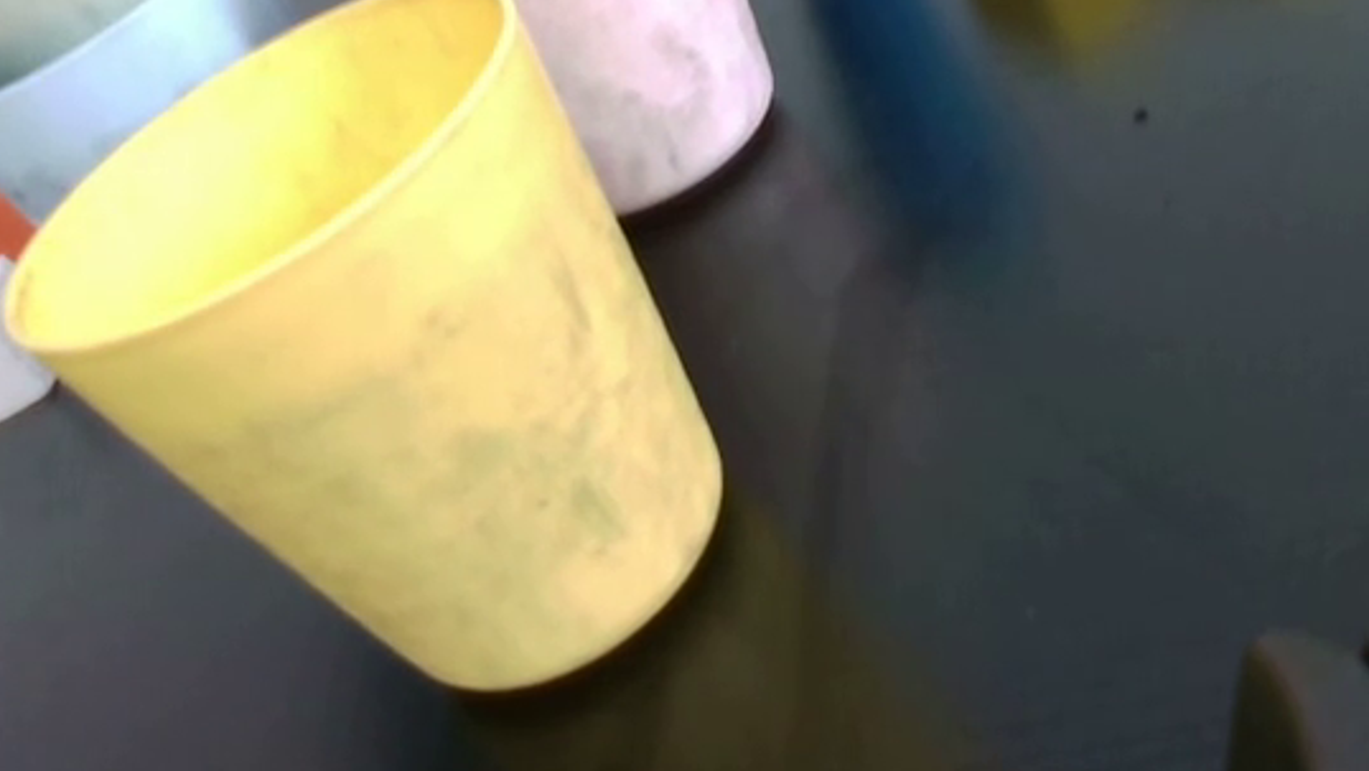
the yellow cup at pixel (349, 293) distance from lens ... 18.1 centimeters
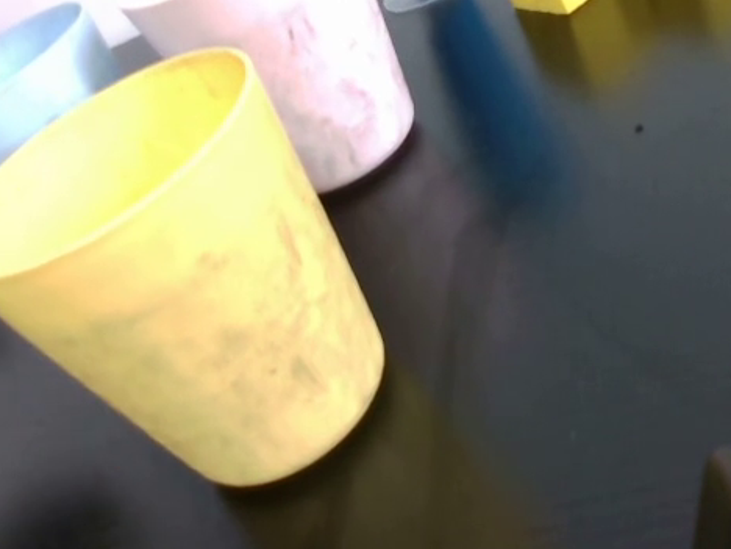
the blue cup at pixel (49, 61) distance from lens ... 30.7 centimeters
